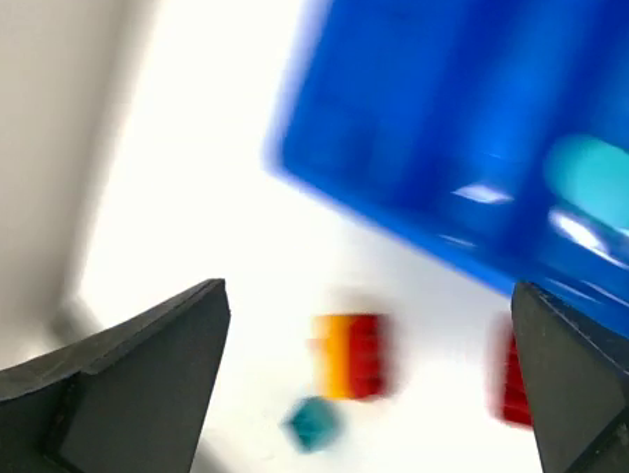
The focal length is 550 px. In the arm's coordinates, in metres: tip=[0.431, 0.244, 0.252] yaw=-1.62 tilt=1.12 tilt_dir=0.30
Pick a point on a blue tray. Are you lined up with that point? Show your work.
Blue tray: pixel (496, 30)
Going straight down, the gripper lands at: (598, 295)
Offset right in the image ≈ -0.056 m
Offset up in the image ≈ 0.179 m
Image right, in the arm's axes = (cos(yaw), sin(yaw)) = (cos(-1.62), sin(-1.62)) = (-0.049, -0.999)
Image up, in the arm's axes = (-sin(yaw), cos(yaw)) = (0.999, -0.049)
Move = offset right × image right + offset up × image up = -0.056 × (-0.049, -0.999) + 0.179 × (0.999, -0.049) = (0.182, 0.047) m
Target = tip + move = (0.431, 0.244) + (0.182, 0.047) = (0.613, 0.291) m
Distance to move = √(0.182² + 0.047²) = 0.188 m
Lined up (within 0.02 m)? 0.188 ≥ 0.02, so no
